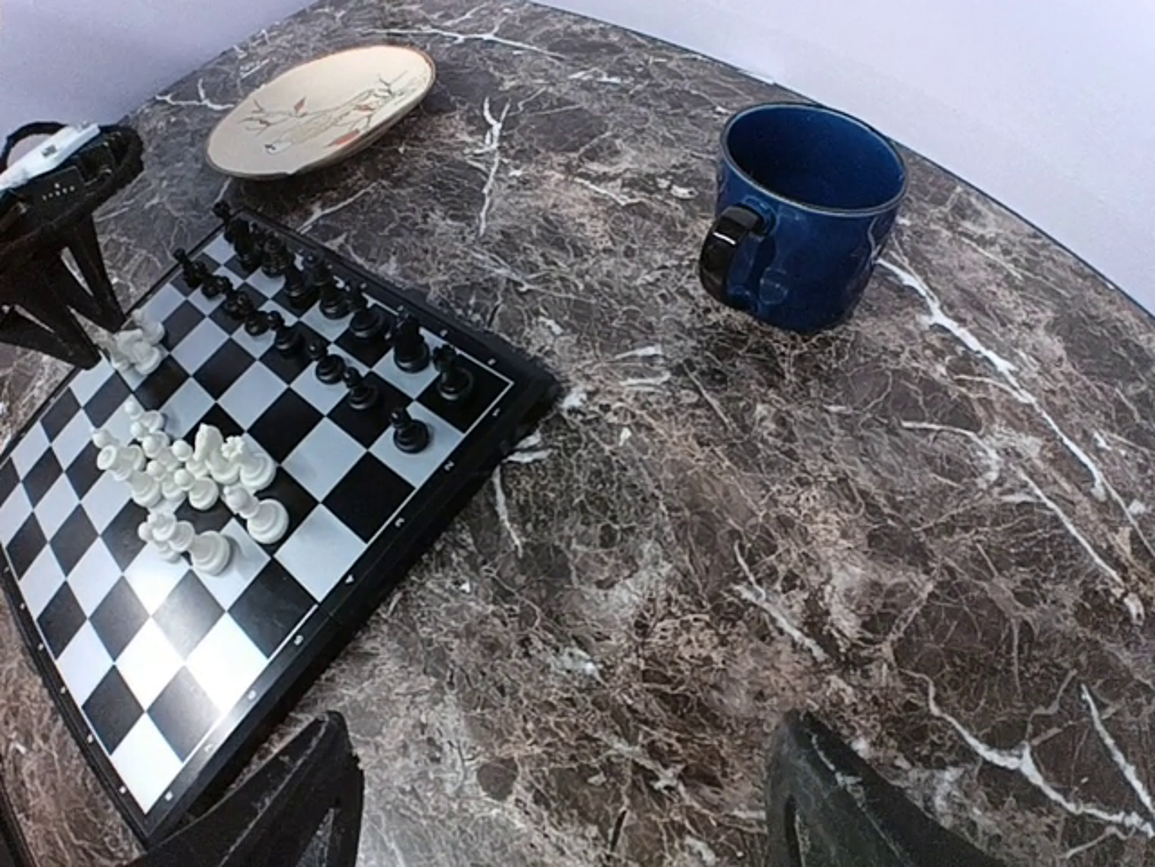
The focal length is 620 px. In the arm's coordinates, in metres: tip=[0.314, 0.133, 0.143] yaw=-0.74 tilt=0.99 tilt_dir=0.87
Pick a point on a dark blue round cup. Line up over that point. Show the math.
Dark blue round cup: pixel (813, 185)
Spot straight below the gripper: (590, 760)
Gap right in the picture: about 0.129 m
Gap up in the picture: about 0.261 m
Picture right, in the arm's axes = (cos(yaw), sin(yaw)) = (cos(-0.74), sin(-0.74)) = (0.738, -0.674)
Picture up, in the arm's axes = (-sin(yaw), cos(yaw)) = (0.674, 0.738)
Move = gap right * picture right + gap up * picture up = 0.129 * (0.738, -0.674) + 0.261 * (0.674, 0.738) = (0.271, 0.106) m
New position = tip + move = (0.314, 0.133) + (0.271, 0.106) = (0.585, 0.239) m
Length of the move = sqrt(0.271^2 + 0.106^2) = 0.291 m
Lined up already (within 0.02 m)? 0.291 >= 0.02, so no
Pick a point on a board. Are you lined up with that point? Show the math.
Board: pixel (170, 663)
Spot straight below the gripper: (590, 760)
Gap right in the picture: about -0.182 m
Gap up in the picture: about 0.025 m
Picture right, in the arm's axes = (cos(yaw), sin(yaw)) = (cos(-0.74), sin(-0.74)) = (0.738, -0.674)
Picture up, in the arm's axes = (-sin(yaw), cos(yaw)) = (0.674, 0.738)
Move = gap right * picture right + gap up * picture up = -0.182 * (0.738, -0.674) + 0.025 * (0.674, 0.738) = (-0.117, 0.141) m
New position = tip + move = (0.314, 0.133) + (-0.117, 0.141) = (0.197, 0.274) m
Length of the move = sqrt((-0.117)^2 + 0.141^2) = 0.183 m
Lined up (within 0.02 m)? 0.183 >= 0.02, so no
